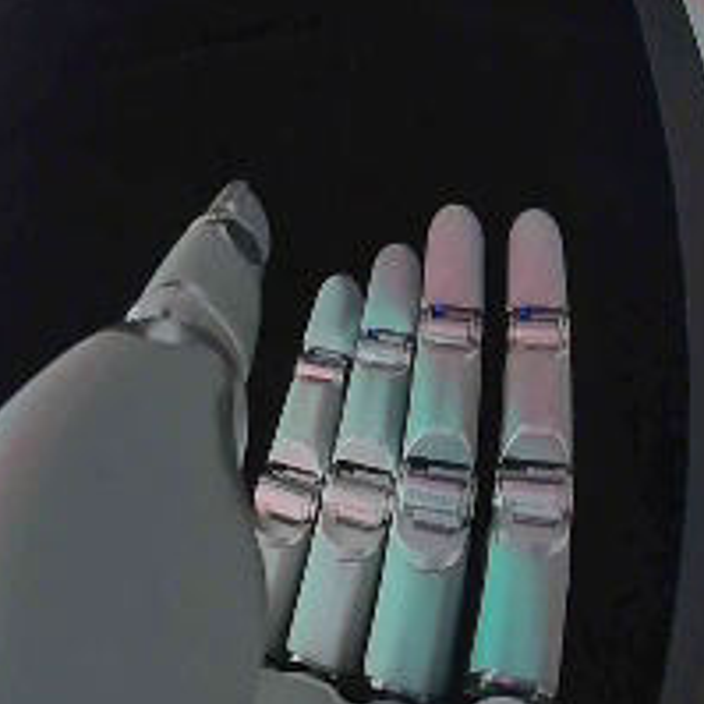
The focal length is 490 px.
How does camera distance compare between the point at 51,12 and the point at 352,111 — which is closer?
the point at 352,111

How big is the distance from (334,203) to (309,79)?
0.637ft

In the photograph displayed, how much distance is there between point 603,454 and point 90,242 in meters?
0.786

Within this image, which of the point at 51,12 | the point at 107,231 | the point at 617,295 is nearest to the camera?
the point at 617,295

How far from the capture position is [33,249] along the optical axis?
2.385ft

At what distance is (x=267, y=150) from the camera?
72.2 cm

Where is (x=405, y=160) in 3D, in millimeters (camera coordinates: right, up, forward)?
(84, 218, 692)

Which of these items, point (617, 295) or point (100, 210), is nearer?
point (617, 295)

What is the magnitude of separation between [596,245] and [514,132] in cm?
17.4

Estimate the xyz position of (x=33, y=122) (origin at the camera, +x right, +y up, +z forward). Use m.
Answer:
(-0.628, 0.402, 0.800)

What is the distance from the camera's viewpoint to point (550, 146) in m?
0.670

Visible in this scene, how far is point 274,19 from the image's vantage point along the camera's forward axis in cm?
78.4

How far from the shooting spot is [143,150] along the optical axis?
0.747 metres

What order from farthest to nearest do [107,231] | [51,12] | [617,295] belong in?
[51,12] > [107,231] > [617,295]

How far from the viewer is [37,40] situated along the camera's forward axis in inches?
33.88

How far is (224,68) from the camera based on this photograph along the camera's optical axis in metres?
0.769

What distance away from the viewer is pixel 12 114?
2.675 ft

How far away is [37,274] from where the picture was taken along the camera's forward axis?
0.714 m

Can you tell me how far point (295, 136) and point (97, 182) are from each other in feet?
1.172

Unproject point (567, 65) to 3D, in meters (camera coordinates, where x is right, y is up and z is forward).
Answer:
(0.357, 0.349, 0.699)

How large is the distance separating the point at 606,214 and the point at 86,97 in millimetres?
903

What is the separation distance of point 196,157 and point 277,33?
23.6cm
